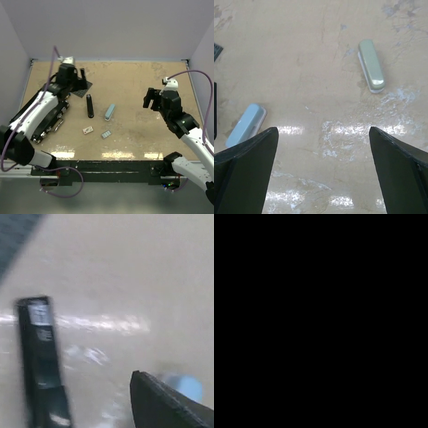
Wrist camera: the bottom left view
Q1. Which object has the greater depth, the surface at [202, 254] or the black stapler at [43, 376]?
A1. The surface at [202, 254] is the farther one.

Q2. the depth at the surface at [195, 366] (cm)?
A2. Around 40.8 centimetres.

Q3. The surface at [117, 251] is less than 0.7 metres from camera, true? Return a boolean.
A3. True

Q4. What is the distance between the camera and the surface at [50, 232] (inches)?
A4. About 14.0 inches.

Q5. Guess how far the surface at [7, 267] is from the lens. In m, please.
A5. The camera is 0.330 metres from the surface at [7, 267].

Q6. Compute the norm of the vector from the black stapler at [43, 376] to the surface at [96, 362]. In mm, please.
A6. It's about 80 millimetres.

